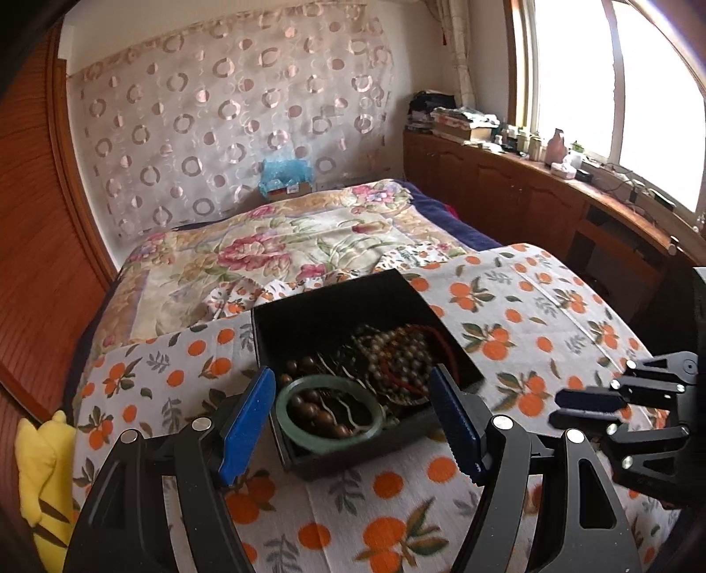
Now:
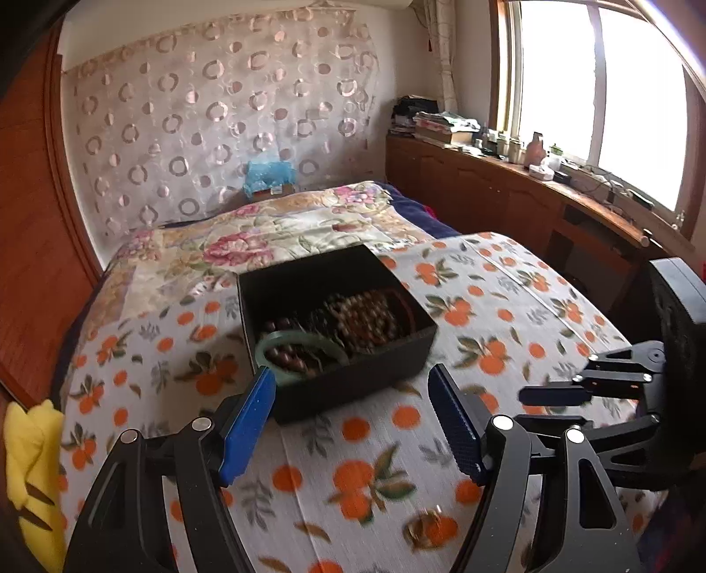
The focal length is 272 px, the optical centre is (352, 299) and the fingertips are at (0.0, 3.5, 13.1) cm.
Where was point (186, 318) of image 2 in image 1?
[198, 347]
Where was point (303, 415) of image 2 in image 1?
[331, 470]
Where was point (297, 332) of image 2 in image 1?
[322, 376]
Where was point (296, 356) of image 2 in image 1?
[322, 404]
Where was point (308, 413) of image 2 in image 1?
[337, 468]
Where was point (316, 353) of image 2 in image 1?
[344, 398]
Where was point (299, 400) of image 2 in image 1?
[326, 453]
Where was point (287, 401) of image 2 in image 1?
[314, 456]
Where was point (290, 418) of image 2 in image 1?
[316, 474]
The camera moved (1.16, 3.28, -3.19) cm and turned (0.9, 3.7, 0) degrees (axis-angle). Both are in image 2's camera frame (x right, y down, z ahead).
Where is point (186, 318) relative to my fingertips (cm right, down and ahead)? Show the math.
In image 1: (198, 347)
Lens distortion: too large to triangulate
Estimated depth ≈ 26.5 cm
Right of the camera ≈ -18.7 cm
Down from the camera ≈ 2.0 cm
Offset = (right, down, depth) - fingertips = (-18.7, 2.0, 26.5) - (0.0, 3.5, 13.1) = (-18.7, -1.5, 13.4) cm
Would closing now pinch that exact spot? no
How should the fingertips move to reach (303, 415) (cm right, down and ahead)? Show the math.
In image 1: (331, 470)
Lens distortion: too large to triangulate
Estimated depth ≈ 18.2 cm
Right of the camera ≈ -3.6 cm
Down from the camera ≈ 8.4 cm
Offset = (right, down, depth) - fingertips = (-3.6, 8.4, 18.2) - (0.0, 3.5, 13.1) = (-3.6, 4.9, 5.1) cm
Would closing now pinch that exact spot? no
